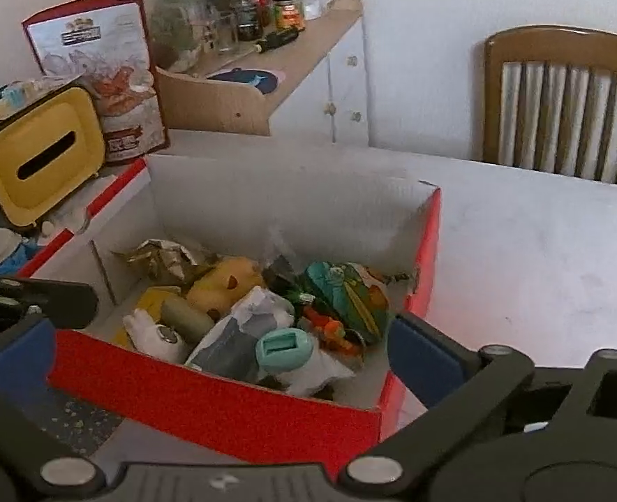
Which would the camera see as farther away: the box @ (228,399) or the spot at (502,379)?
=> The box @ (228,399) is deeper.
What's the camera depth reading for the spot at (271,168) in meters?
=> Roughly 0.438 m from the viewpoint.
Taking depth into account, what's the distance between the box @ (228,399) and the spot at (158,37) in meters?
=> Estimated: 0.720 m.
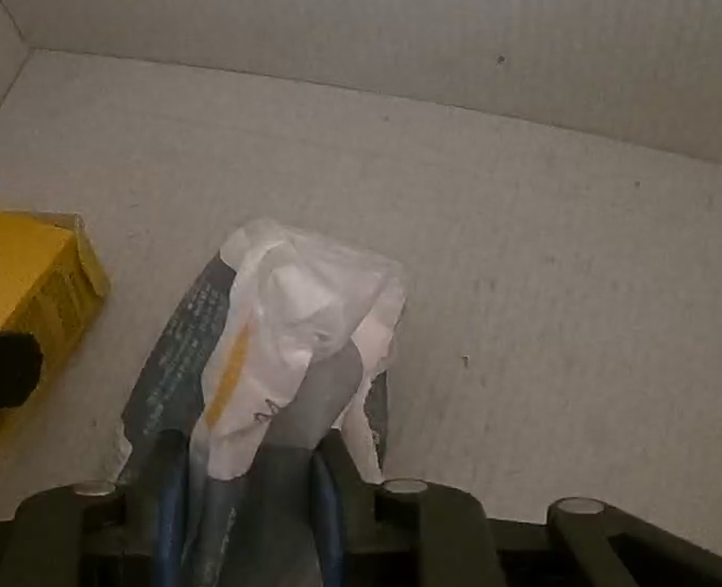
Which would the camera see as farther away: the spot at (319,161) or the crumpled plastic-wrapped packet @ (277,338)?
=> The spot at (319,161) is deeper.
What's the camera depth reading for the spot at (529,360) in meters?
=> Roughly 0.212 m from the viewpoint.
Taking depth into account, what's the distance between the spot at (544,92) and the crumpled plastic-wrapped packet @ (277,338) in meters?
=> Estimated: 0.144 m.
